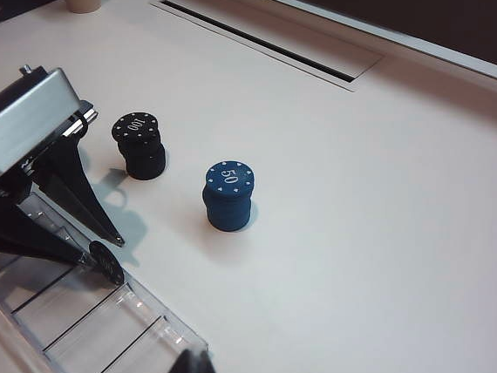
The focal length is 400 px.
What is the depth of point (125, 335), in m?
0.282
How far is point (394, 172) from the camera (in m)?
0.399
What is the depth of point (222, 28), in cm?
62.0
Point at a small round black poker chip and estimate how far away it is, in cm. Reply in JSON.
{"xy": [103, 256], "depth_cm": 29.1}
